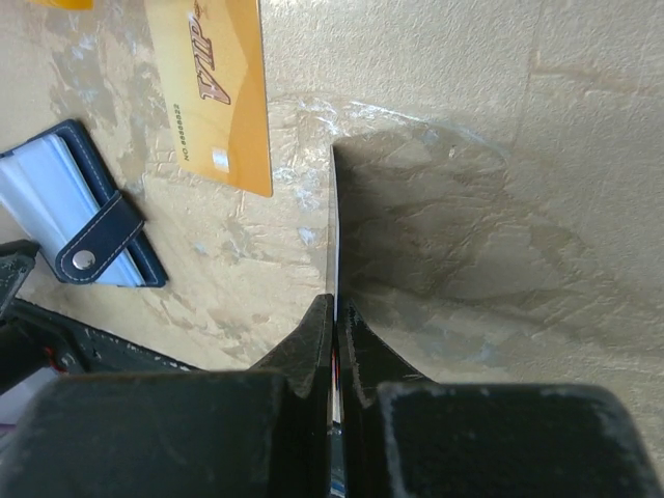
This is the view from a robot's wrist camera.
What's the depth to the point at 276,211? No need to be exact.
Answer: 17 centimeters
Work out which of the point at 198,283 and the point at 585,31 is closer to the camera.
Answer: the point at 585,31
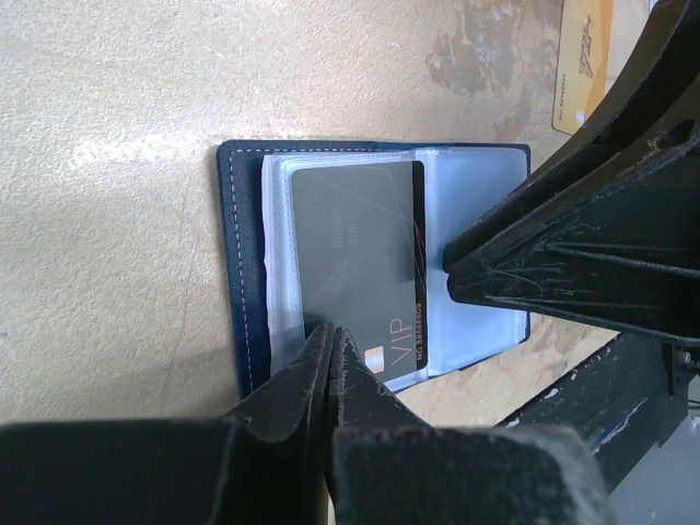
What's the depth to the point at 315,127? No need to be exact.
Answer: 15 centimeters
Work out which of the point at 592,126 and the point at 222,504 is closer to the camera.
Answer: the point at 222,504
